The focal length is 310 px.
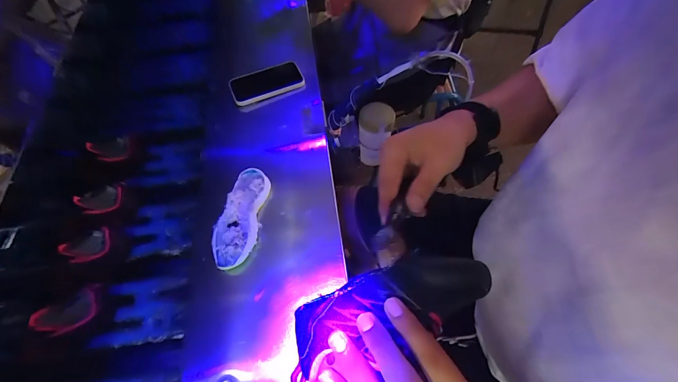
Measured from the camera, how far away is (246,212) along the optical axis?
1.668 ft

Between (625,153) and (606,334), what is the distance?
0.146 m

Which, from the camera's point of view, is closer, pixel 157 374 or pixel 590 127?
pixel 590 127

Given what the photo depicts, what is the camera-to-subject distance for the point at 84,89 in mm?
759

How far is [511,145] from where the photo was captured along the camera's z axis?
1.404ft

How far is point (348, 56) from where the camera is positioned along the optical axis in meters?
0.946

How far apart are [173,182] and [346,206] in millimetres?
374

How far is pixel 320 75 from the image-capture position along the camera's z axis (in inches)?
39.12

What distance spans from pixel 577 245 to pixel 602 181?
6.1cm

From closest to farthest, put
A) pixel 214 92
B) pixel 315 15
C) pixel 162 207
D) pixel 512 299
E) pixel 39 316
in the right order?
pixel 512 299 < pixel 39 316 < pixel 162 207 < pixel 214 92 < pixel 315 15

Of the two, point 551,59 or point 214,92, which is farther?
point 214,92

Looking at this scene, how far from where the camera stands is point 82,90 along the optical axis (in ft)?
2.485

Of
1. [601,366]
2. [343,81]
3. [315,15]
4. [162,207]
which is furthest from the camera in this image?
[315,15]

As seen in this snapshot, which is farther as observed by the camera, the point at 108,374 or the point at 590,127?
the point at 108,374

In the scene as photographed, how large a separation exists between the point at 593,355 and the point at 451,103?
818 mm

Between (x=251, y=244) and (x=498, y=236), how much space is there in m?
0.354

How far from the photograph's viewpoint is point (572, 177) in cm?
29.4

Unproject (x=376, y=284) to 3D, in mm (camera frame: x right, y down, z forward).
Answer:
(29, 73, 239)

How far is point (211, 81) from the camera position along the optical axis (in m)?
0.742

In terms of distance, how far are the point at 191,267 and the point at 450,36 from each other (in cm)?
76.0

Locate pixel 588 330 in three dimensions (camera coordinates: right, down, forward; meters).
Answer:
(0.211, 0.118, 0.261)

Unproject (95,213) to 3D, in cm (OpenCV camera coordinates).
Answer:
(-40.8, 3.7, 51.7)

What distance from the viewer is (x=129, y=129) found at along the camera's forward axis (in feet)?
2.418
